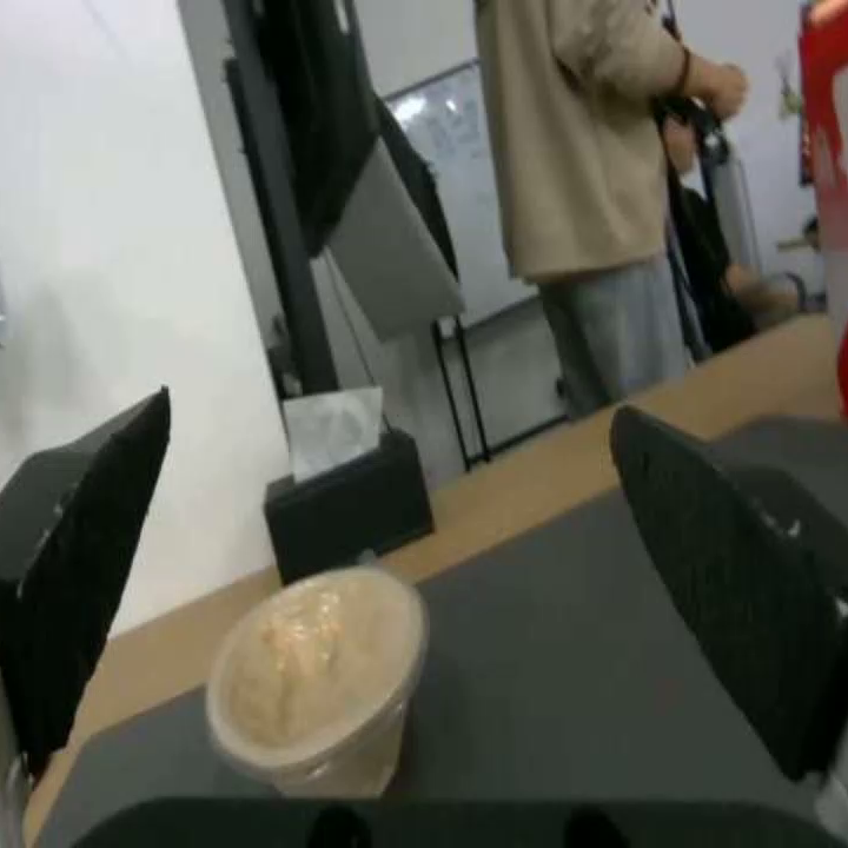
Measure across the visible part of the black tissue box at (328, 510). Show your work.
Actual span ≈ 19.1 cm
Edge pixels: (270, 529), (424, 480)
Apparent span = √((424 - 270)² + (529 - 480)²) = 162 px
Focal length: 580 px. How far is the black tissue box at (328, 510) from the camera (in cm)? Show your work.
Distance from the camera = focal length × actual span / apparent span = 580 × 19.1 / 162 = 68.4 cm
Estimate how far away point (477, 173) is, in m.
2.87
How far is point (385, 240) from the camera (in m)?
1.95
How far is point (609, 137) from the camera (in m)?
1.22
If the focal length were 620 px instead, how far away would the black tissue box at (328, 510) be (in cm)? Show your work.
Distance from the camera = focal length × actual span / apparent span = 620 × 19.1 / 162 = 73.1 cm
